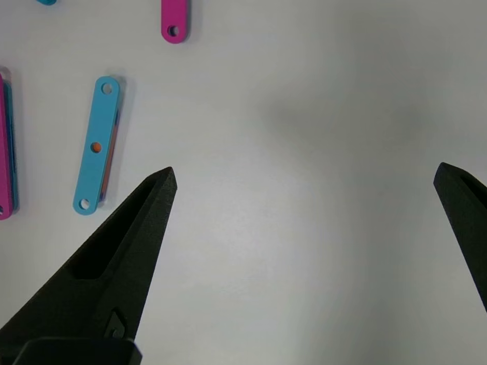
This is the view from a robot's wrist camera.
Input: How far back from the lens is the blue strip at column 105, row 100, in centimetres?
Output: Measured from the camera, the blue strip at column 105, row 100 is 27.9 cm away.
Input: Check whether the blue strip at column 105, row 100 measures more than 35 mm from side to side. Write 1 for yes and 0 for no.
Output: 0
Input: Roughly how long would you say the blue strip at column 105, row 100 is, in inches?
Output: In real life, the blue strip at column 105, row 100 is about 4.7 in long.
